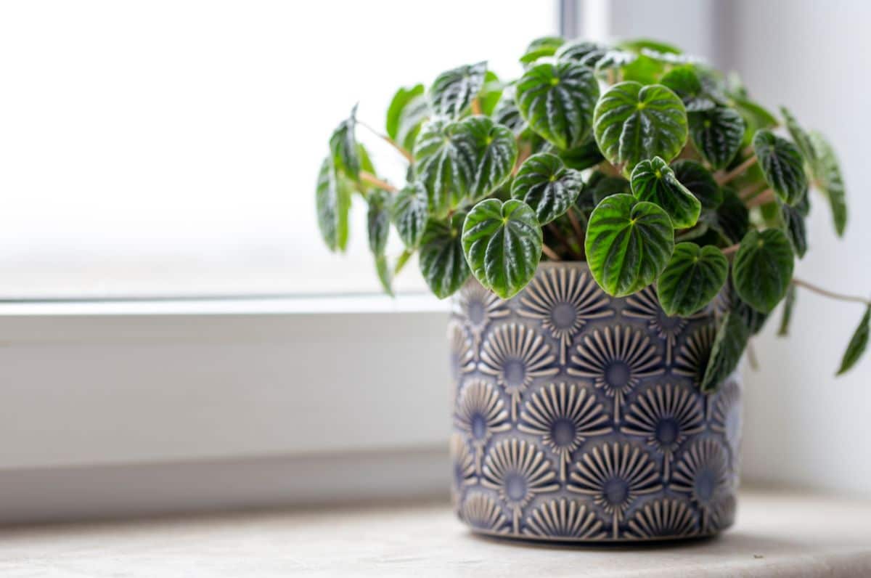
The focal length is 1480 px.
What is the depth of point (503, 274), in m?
0.59
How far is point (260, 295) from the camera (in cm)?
83.0
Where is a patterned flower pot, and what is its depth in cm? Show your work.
Pixel: (587, 414)
Edge pixels: (448, 338), (733, 495)
Span in pixels = sqrt((733 - 448)**2 + (495 - 338)**2) = 325 px
Actual span ~ 14.5 cm
Distance from the camera = focal length * actual span / span in pixels = 1480 * 14.5 / 325 = 66.0 cm
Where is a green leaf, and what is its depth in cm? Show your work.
Pixel: (830, 181)
Edge pixels: (818, 133), (843, 234)
Span in pixels = sqrt((843 - 818)**2 + (234 - 133)**2) = 104 px
Actual span ~ 5.0 cm
Distance from the camera = focal length * actual span / span in pixels = 1480 * 5.0 / 104 = 71.2 cm
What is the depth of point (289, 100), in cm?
84.2
